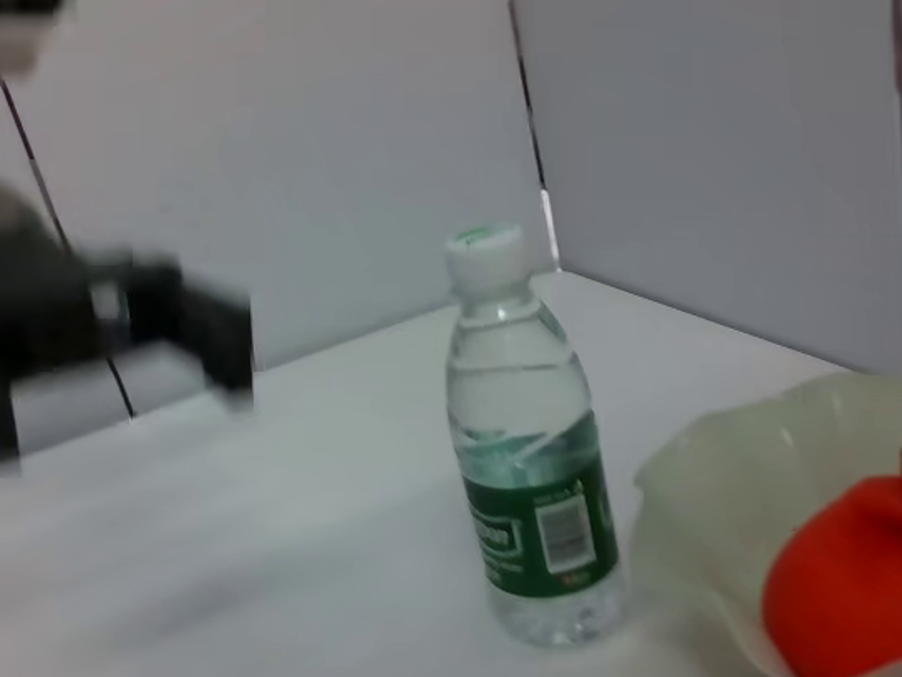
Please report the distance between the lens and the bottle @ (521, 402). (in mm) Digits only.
393
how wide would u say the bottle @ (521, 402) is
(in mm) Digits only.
57
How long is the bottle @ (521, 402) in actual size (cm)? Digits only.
18.1
